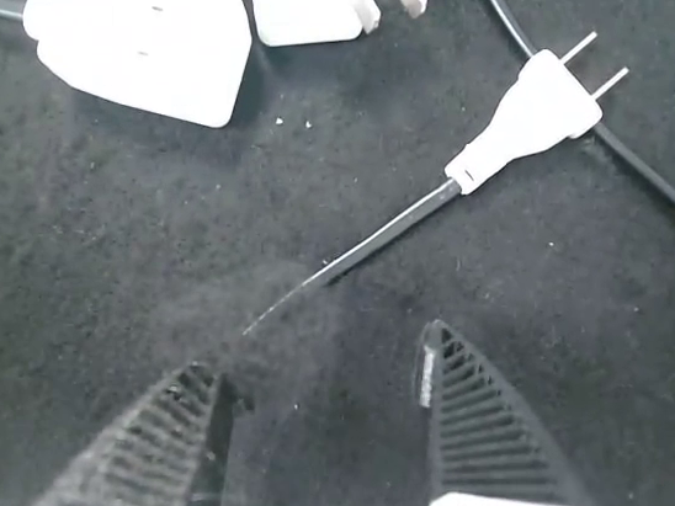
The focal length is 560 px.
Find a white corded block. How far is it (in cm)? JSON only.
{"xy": [163, 51], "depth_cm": 14.1}
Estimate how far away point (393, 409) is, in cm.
15.2
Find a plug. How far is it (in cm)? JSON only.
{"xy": [548, 108], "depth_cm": 14.7}
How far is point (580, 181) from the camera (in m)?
0.155
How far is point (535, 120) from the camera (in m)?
0.148
